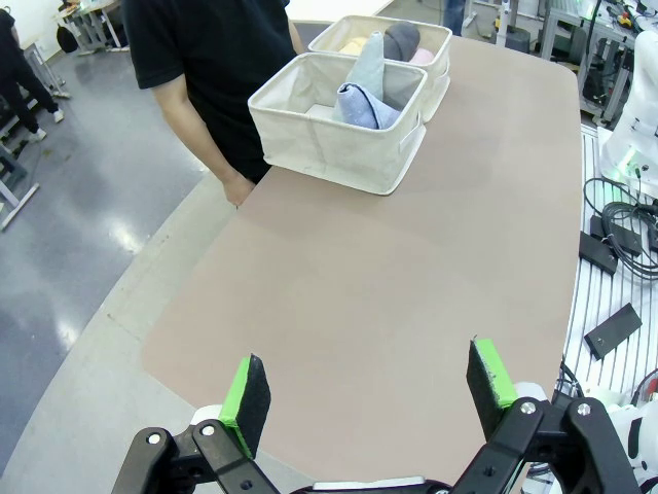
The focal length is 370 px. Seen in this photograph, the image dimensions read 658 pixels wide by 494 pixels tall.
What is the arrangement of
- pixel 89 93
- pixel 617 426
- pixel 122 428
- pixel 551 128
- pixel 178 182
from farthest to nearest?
pixel 89 93, pixel 178 182, pixel 122 428, pixel 551 128, pixel 617 426

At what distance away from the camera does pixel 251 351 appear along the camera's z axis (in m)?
0.518

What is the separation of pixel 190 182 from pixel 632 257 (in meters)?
2.091

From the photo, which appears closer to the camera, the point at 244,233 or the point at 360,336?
the point at 360,336

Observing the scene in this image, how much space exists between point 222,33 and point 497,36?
2153 mm

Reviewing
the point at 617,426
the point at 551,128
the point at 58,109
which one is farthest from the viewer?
the point at 58,109

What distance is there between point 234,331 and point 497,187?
0.521 meters

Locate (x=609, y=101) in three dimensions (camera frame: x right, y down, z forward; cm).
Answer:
(190.7, -100.7, 184.7)

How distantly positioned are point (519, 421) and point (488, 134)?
0.759 meters

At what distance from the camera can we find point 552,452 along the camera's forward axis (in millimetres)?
81

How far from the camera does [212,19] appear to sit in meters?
0.632

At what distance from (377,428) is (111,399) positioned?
142.6 centimetres

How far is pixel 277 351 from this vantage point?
0.515 metres

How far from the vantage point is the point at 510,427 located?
77mm

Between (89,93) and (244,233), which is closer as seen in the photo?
(244,233)

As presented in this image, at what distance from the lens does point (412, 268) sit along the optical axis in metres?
0.563

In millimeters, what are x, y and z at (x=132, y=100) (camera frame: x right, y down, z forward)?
(-1703, -1313, 2765)

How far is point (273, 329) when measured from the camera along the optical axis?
1.750 ft

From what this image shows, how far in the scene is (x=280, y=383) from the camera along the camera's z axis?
0.489 metres

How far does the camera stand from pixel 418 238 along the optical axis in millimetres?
592

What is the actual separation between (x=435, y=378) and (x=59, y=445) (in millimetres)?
1737

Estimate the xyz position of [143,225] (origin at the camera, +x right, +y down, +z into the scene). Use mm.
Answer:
(-1027, -138, 1911)

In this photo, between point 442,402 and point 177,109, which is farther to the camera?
point 177,109
